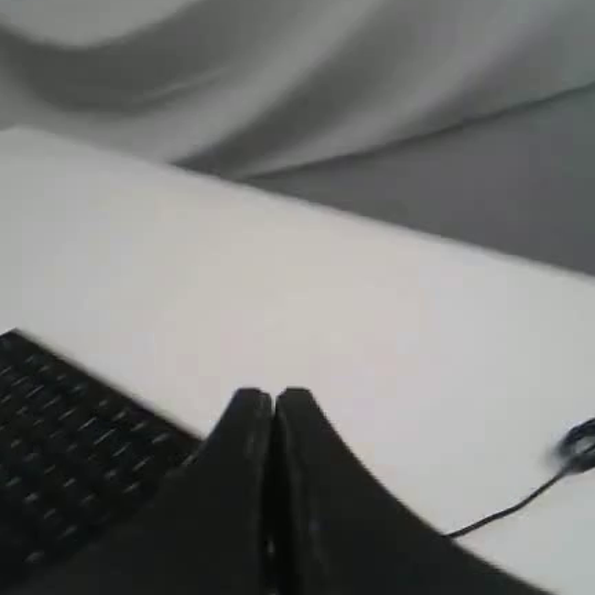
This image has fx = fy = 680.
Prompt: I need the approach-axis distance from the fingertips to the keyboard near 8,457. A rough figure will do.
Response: Approx. 26 cm.

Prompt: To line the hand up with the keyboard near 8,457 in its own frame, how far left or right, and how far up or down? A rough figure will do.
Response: 16 cm left; 17 cm down.

